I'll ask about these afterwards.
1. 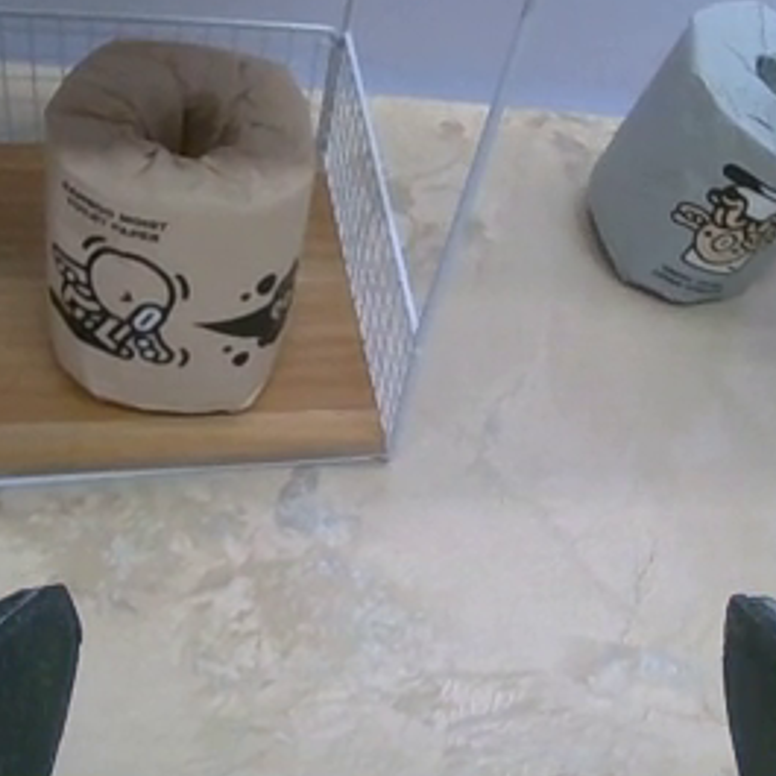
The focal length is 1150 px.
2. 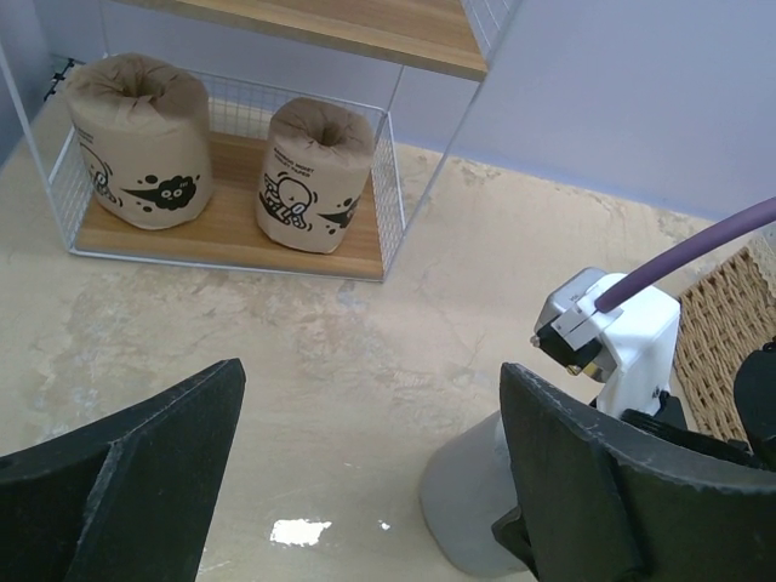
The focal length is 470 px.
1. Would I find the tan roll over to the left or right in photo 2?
Left.
